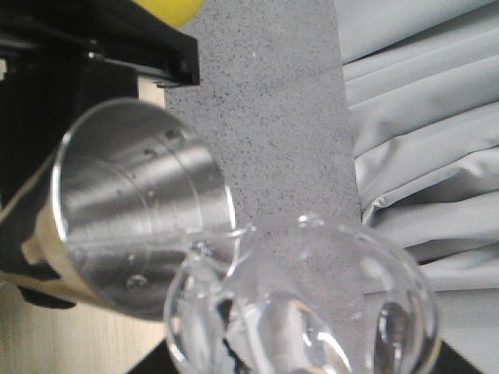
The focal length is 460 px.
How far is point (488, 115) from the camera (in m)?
0.479
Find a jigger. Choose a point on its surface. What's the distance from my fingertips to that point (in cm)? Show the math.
Where the fingertips would meet: at (304, 338), depth ~ 11.7 cm
Jigger: at (131, 177), depth ~ 11.1 cm
Forward = object depth - fingertip depth = 11.1 - 11.7 = -0.6 cm
Right of the fingertips ~ -4.2 cm
Down from the fingertips ~ -4.1 cm
Distance = sqrt(forward**2 + right**2 + down**2) = sqrt((-0.6)**2 + (-4.2)**2 + (-4.1)**2) = 5.9 cm
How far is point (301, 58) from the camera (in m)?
0.477
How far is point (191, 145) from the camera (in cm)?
11.0
